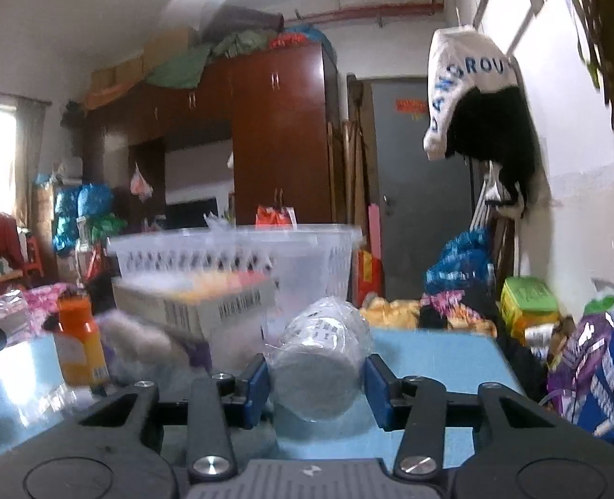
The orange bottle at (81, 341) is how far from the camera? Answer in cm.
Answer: That's 26.0 centimeters.
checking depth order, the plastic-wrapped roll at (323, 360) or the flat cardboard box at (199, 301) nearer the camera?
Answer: Pretty sure it's the plastic-wrapped roll.
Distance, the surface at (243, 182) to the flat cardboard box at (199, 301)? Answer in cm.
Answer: Close to 264.4 centimeters.
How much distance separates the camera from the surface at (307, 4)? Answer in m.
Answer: Roughly 2.860 meters.
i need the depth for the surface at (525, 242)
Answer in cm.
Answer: Roughly 134.2 centimeters.
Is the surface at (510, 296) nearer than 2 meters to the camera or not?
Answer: yep
